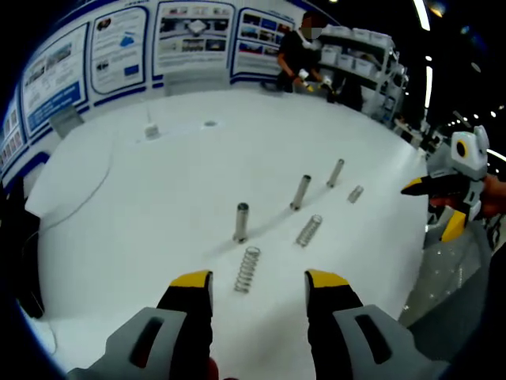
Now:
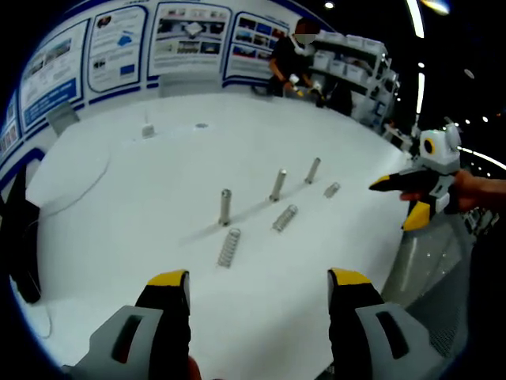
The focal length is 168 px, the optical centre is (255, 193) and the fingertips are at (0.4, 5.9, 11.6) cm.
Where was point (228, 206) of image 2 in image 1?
[244, 221]
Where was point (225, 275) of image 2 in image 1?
[243, 303]
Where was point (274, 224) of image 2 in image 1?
[298, 238]
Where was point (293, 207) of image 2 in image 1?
[317, 217]
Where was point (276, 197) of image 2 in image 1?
[297, 205]
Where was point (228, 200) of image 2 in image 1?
[245, 215]
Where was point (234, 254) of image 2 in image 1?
[252, 277]
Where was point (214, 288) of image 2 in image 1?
[231, 318]
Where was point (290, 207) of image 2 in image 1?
[314, 218]
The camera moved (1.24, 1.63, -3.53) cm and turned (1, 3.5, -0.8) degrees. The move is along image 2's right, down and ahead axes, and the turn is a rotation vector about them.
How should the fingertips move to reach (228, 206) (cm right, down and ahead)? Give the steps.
Same point in image 1: (244, 221)
Lens distortion: small
Without the rotation = (244, 221) rotated by (-1, -3.5, 0.8) degrees = (233, 224)
Parallax in y = 224 - 206 = 18 px
Pixels from centre = 224 - 193 = 31 px
Depth = (focal length * move down - pixels from centre * move ahead) / parallax = (168 * 1.63 - 31 * (-3.53)) / 18 = (273.84 - (-109.43)) / 18 = 383.27 / 18 = 21.3 cm
Right of the camera = (x - centre x) * depth / focal length = (228 - 255) * 21.3 / 168 = -3.4 cm
Down from the camera = (y - centre y) * depth / focal length = (206 - 193) * 21.3 / 168 = 1.6 cm
Offset = (right, down, depth) - fingertips = (-3.4, 1.6, 21.3) - (0.4, 5.9, 11.6) = (-3.8, -4.3, 9.7) cm
If I closed now, would that point be between the fingertips? no
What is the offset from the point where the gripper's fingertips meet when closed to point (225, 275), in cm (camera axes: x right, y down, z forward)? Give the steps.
Same point in image 1: (243, 303)
Lens distortion: too large to triangulate
Depth by eye ≈ 17.5 cm
Right of the camera ≈ -3.4 cm
Down from the camera ≈ 9.5 cm
Offset = (right, down, depth) - fingertips = (-3.4, 9.5, 17.5) - (0.4, 5.9, 11.6) = (-3.8, 3.6, 5.9) cm
If I closed now, would that point be between the fingertips? no
